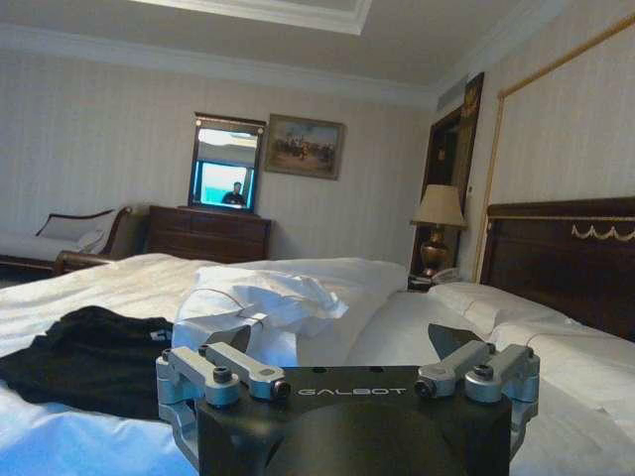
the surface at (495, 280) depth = 2.40 meters
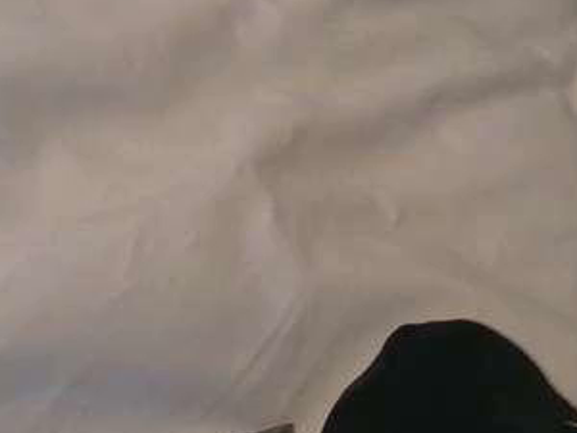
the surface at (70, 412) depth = 0.18 meters
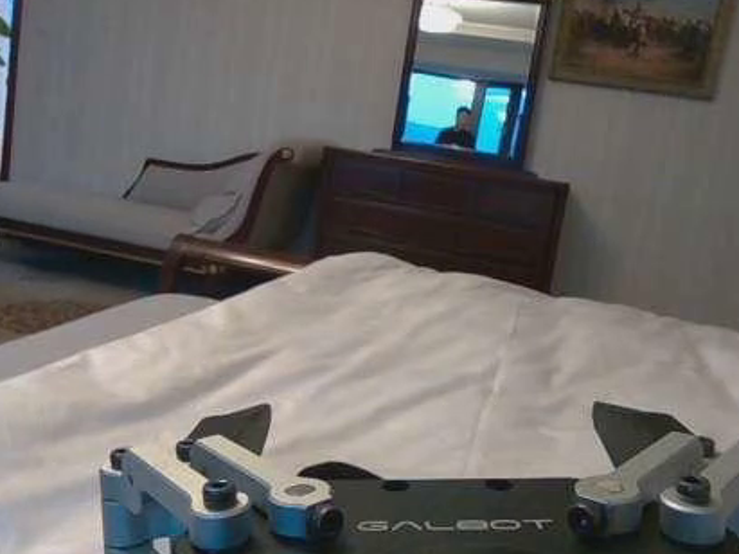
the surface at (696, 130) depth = 3.37 meters
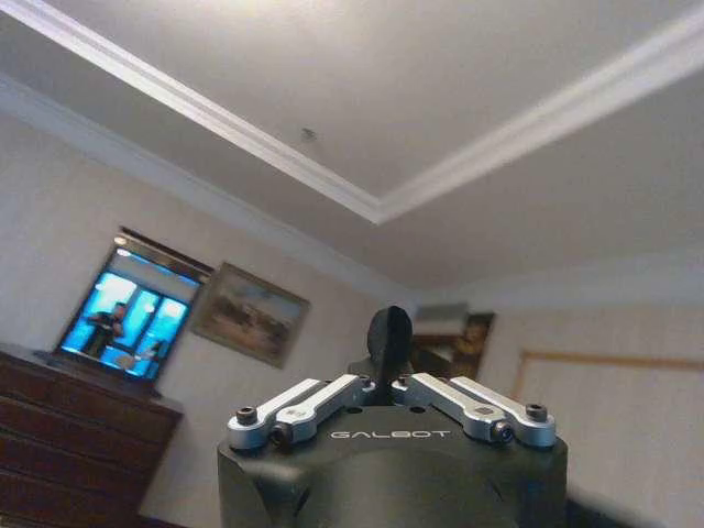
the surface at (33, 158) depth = 2.77 meters
